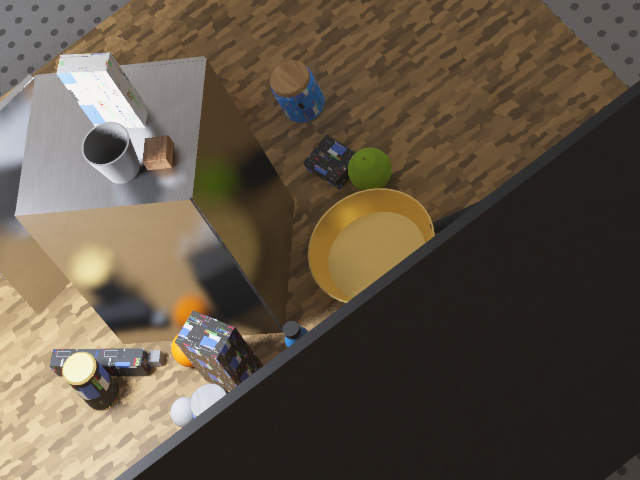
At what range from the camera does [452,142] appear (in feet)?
13.490

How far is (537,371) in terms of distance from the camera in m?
3.969

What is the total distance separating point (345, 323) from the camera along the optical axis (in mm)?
3495

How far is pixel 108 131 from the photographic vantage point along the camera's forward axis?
11.920 feet

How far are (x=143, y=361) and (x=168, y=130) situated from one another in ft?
1.795

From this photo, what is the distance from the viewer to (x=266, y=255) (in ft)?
12.983

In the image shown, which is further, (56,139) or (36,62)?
(36,62)

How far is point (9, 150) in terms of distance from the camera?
152.67 inches

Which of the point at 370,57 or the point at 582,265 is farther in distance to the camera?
the point at 370,57

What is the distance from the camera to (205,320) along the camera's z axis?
3884mm

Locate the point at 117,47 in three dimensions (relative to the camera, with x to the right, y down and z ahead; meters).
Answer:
(-0.410, -0.390, 4.450)

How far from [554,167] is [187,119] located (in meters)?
0.623

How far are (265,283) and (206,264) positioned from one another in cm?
17.3

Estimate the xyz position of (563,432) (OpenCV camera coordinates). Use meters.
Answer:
(0.465, 0.368, 4.196)

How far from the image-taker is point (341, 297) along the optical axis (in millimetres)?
3987

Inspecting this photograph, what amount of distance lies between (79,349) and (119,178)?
55.2 cm

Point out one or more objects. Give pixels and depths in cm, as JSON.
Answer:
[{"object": "box", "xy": [217, 351], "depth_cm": 384.6}]

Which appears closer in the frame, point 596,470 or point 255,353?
point 255,353
